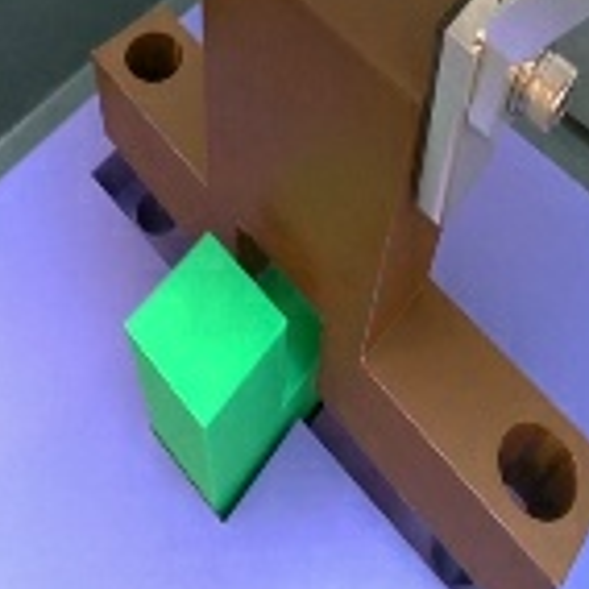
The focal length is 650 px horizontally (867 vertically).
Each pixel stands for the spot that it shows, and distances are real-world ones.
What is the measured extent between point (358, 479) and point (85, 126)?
147mm

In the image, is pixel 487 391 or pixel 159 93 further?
pixel 159 93

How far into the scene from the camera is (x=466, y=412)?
16.5 cm

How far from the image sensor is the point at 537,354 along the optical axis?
0.751ft

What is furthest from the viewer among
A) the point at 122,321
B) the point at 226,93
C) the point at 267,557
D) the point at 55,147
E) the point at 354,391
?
the point at 55,147

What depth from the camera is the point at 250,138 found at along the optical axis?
0.16m

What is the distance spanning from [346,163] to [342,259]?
0.080 feet

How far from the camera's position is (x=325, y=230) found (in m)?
0.15

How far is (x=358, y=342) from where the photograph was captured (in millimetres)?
167

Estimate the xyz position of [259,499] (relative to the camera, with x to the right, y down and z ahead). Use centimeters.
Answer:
(-1.1, 4.7, 20.7)

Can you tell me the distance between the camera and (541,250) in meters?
0.24

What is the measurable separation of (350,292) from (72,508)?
0.344 feet

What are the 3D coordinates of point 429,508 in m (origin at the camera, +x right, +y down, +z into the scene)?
(0.036, 0.043, 0.179)

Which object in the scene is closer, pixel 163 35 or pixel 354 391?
pixel 354 391

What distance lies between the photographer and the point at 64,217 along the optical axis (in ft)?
0.79

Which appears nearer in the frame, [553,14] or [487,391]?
[553,14]

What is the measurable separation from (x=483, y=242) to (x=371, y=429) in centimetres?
9.0

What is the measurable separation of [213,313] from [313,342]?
3.8cm

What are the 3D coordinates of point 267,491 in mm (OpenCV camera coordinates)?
(-8, 46, 208)

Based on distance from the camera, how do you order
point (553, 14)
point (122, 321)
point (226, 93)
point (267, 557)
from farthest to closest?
point (122, 321) > point (267, 557) > point (226, 93) > point (553, 14)

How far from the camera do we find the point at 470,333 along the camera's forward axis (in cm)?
17.6

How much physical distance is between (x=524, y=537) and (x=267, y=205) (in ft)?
0.28

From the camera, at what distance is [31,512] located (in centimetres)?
20.1
